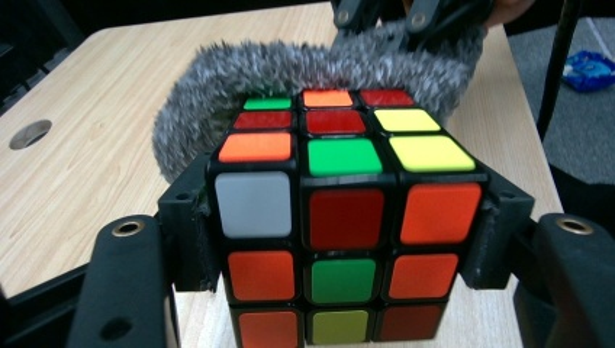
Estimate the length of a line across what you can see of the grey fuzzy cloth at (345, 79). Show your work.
Real size ~ 14.7 cm
Edge pixels: (156, 121), (481, 50)
Size in pixels = sqrt((481 - 156)**2 + (121 - 50)**2) = 333 px
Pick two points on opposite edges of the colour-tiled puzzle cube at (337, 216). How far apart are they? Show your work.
Real size ~ 6.0 cm
Edge pixels: (214, 223), (476, 209)
Size in pixels = sqrt((476 - 214)**2 + (223 - 209)**2) = 262 px
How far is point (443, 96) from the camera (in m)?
0.11
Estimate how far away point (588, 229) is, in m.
0.07
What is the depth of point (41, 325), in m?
0.06
